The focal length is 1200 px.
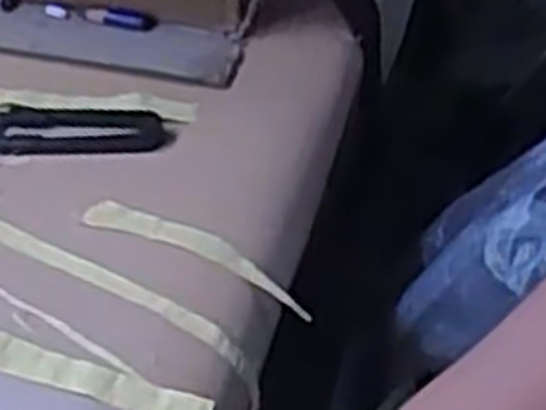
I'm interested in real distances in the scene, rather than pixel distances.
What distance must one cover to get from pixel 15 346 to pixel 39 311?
0.058 ft

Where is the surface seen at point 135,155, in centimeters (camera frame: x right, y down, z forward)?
(-5.5, -2.0, 47.7)

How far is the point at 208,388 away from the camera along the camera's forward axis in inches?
16.03

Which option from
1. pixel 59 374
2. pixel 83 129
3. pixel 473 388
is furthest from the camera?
pixel 83 129

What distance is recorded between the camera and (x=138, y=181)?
0.47 m

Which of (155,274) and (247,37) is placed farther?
(247,37)

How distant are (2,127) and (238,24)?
11.2 centimetres

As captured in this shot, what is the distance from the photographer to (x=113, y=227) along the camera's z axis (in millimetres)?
452

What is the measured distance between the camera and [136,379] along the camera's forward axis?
40.5 centimetres

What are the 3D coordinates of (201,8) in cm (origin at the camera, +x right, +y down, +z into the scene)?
(-3.1, -8.6, 52.6)

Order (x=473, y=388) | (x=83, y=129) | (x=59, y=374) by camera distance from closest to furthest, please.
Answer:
(x=473, y=388) < (x=59, y=374) < (x=83, y=129)

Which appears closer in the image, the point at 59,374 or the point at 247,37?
the point at 59,374

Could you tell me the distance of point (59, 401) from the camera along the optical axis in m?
0.40

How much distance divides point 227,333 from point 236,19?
6.31 inches

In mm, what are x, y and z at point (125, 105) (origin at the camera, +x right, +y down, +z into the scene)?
(-61, -41, 493)

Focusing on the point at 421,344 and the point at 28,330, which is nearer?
the point at 28,330

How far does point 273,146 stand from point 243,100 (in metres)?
0.03

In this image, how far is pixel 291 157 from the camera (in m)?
0.50

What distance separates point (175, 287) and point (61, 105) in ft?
0.36

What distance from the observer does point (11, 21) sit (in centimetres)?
53.9

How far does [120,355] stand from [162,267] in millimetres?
41

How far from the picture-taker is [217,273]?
0.44 meters

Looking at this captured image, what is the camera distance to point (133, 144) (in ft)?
1.58
